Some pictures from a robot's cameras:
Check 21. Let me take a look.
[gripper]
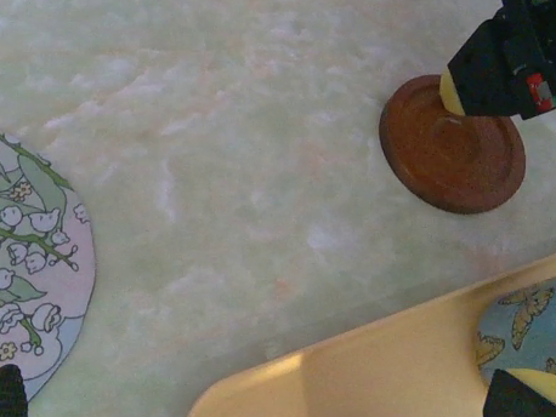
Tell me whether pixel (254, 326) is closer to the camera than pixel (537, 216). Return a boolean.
True
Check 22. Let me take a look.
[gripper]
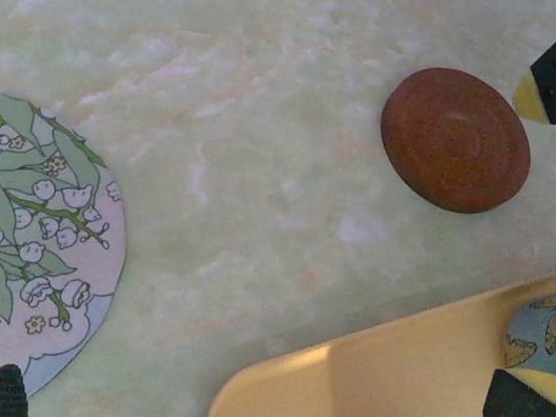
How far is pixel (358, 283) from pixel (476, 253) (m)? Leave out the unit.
0.088
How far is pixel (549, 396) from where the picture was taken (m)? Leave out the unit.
0.076
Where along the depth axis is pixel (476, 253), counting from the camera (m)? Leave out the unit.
0.317
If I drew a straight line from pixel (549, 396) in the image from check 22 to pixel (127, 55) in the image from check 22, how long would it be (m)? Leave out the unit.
0.294
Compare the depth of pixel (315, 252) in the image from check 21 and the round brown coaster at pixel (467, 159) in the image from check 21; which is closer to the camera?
pixel (315, 252) in the image from check 21
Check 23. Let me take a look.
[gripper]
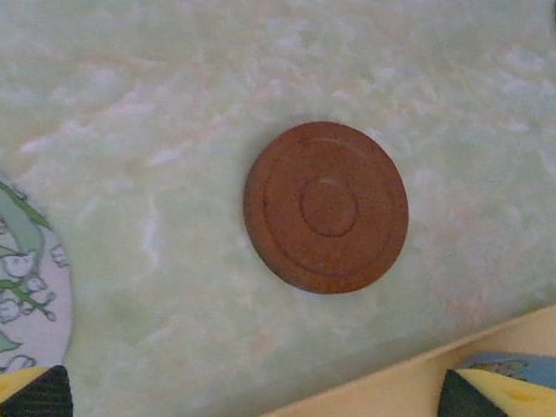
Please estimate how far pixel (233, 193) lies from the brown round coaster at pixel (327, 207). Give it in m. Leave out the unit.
0.060
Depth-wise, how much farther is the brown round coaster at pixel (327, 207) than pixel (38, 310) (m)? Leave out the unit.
0.065
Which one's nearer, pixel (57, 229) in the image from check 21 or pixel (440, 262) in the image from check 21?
pixel (57, 229) in the image from check 21
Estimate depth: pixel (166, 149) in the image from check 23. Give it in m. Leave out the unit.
0.281
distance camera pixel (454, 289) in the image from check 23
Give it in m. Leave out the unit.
0.331
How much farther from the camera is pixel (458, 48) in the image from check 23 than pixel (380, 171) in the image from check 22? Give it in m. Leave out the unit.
0.056
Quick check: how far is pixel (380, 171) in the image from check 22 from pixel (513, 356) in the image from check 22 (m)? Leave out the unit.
0.135
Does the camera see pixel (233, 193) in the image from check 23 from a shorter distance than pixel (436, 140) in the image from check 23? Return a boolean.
True
